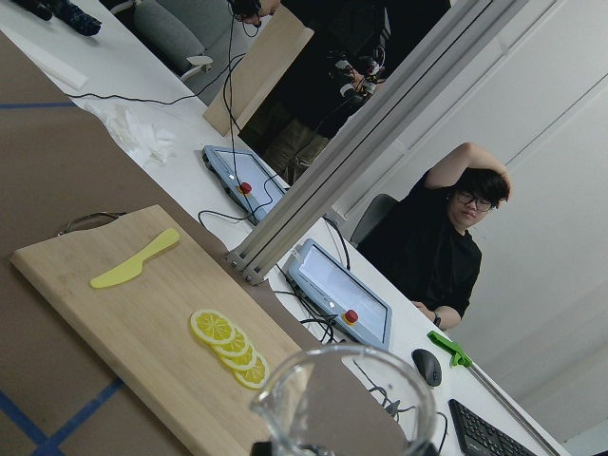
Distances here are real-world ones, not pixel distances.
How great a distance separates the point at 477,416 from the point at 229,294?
81.3cm

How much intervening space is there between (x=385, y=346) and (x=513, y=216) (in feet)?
5.632

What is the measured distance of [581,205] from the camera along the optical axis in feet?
7.508

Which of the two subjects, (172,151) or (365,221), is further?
(365,221)

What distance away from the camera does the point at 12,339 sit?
0.402 meters

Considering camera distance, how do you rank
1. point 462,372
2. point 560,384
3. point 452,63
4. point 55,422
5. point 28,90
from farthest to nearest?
point 560,384 > point 462,372 > point 28,90 > point 452,63 > point 55,422

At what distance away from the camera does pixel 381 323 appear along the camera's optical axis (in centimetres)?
108.2

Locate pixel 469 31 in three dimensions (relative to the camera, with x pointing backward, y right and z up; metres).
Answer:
(-0.521, 0.196, 0.232)

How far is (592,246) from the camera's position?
2328 mm

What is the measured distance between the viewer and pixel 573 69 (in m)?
2.123

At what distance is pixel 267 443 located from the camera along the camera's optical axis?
0.173 metres

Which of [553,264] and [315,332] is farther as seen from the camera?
[553,264]

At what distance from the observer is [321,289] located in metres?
1.017

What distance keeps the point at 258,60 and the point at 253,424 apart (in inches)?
40.31

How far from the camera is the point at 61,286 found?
0.454 m

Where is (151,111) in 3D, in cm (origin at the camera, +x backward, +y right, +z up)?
(-113.5, -39.7, 29.7)

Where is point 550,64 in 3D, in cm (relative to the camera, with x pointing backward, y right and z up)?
(-214.3, 120.1, 79.5)

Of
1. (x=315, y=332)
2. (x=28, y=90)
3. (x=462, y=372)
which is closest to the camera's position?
(x=28, y=90)

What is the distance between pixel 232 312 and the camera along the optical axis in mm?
602

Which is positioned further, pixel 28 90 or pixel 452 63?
pixel 28 90

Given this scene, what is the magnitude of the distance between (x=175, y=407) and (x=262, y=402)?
12.30 inches

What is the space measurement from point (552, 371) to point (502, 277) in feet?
1.788

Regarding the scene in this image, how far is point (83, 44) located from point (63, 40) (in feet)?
0.208
